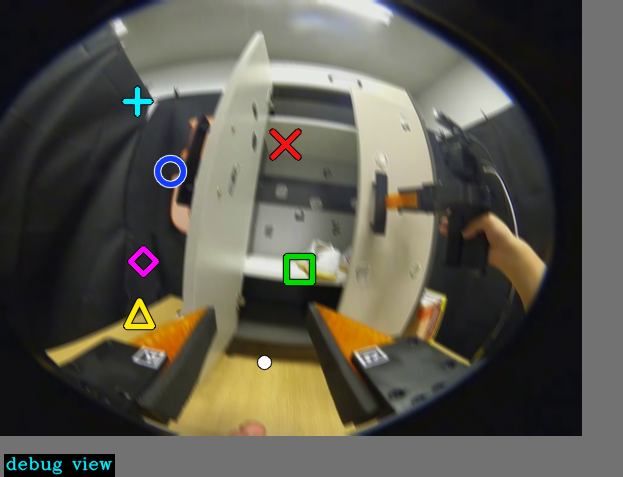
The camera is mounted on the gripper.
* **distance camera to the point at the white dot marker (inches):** 16.5
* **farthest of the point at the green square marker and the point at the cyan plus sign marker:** point at the cyan plus sign marker
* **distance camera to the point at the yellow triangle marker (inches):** 19.7
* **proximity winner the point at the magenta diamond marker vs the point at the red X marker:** point at the red X marker
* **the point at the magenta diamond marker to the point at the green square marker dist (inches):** 32.8
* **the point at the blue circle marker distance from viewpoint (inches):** 33.0
